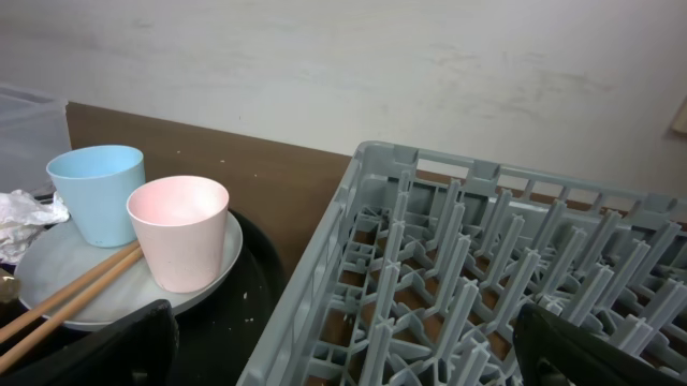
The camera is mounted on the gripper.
### Robot, how far are your fingertips from the white plate at (60, 256)?
13.8 in away.

### how far is the hand from the white tissue at (27, 214) at the finger tips
That's about 14.5 in.

### How much more forward travel do the fingers need to be level with the light blue cup at (103, 191)?
It's 8.1 in.

### For the light blue cup at (103, 191), what's the left/right correction for the gripper?
Close to 8.4 in left.

